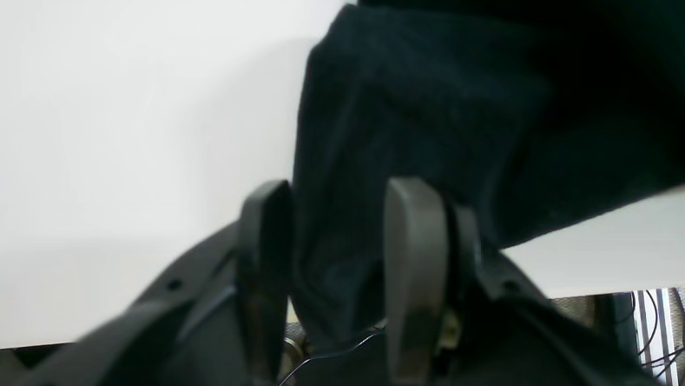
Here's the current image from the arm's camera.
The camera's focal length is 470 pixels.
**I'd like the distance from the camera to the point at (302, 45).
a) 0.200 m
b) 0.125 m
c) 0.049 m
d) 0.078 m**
a)

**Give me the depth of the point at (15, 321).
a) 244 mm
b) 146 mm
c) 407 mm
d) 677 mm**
a)

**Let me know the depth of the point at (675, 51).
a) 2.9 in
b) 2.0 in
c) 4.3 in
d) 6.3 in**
d)

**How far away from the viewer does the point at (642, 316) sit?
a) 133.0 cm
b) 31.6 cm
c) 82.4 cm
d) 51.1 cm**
c)

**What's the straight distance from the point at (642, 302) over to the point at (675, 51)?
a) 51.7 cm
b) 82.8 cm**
b)

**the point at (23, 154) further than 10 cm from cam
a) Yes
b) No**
a)

